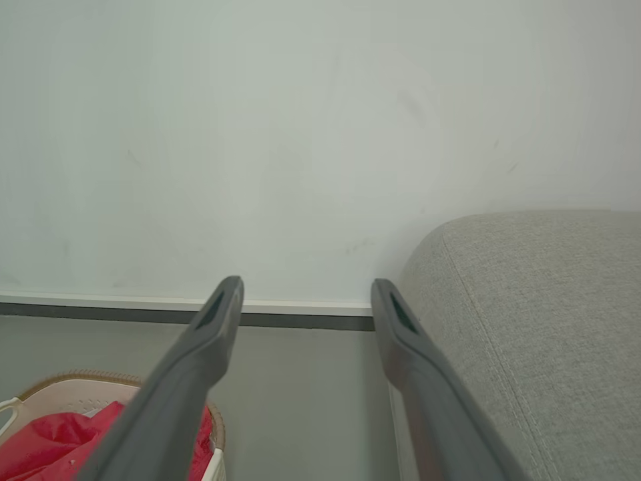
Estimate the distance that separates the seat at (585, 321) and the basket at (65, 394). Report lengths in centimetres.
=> About 59.5 cm, straight-line.
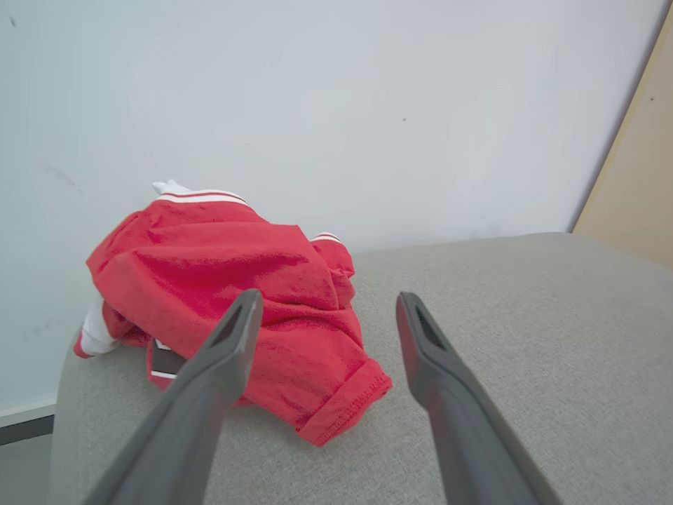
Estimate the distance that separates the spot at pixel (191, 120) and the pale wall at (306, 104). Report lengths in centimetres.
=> About 17.1 cm, straight-line.
